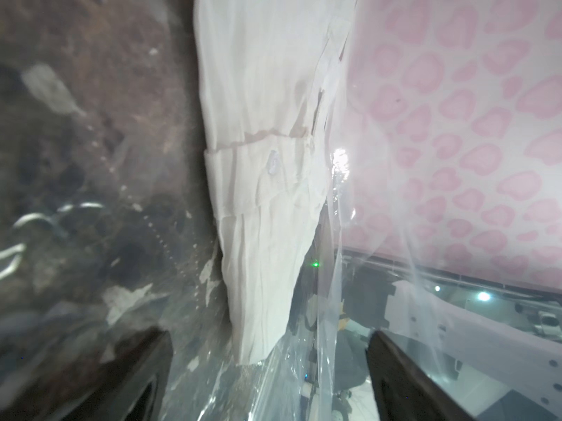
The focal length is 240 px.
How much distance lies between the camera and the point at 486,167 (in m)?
0.562

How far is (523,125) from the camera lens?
507mm

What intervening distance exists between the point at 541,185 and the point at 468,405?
46.5 centimetres

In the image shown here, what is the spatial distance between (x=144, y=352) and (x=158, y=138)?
66 millimetres

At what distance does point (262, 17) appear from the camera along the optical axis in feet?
0.323

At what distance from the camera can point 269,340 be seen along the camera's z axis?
0.160 m

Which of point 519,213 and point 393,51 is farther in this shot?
point 519,213

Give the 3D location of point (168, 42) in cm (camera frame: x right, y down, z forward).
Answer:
(-3.4, -4.7, 6.8)

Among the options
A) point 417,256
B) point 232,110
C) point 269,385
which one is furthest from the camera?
point 417,256

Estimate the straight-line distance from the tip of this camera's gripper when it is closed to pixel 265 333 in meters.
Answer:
0.058

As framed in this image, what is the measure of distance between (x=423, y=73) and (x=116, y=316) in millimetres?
623

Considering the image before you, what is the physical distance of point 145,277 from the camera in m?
0.074

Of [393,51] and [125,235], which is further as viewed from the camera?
[393,51]

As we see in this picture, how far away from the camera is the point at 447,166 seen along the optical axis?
1.904ft

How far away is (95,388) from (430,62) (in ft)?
2.091

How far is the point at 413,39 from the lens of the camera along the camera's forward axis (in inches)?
18.80

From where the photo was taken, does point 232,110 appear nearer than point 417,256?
Yes

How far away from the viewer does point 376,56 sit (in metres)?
0.510

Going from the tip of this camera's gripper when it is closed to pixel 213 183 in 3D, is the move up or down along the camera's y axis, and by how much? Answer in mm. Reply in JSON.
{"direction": "up", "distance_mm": 60}

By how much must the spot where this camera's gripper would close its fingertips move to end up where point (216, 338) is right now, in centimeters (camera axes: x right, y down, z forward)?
(-3.1, 1.7, 3.5)

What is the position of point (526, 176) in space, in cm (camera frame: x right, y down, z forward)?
(54.0, -6.9, 55.4)

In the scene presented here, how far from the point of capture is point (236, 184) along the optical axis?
0.311ft

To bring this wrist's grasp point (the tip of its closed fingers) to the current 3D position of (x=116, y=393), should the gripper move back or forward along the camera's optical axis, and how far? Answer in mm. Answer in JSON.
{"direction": "back", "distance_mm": 35}

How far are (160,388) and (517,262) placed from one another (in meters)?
0.883

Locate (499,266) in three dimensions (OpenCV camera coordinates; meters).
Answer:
(0.591, 0.143, 0.679)

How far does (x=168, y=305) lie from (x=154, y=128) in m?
0.060

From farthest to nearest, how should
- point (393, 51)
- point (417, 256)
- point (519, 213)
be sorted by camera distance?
1. point (417, 256)
2. point (519, 213)
3. point (393, 51)
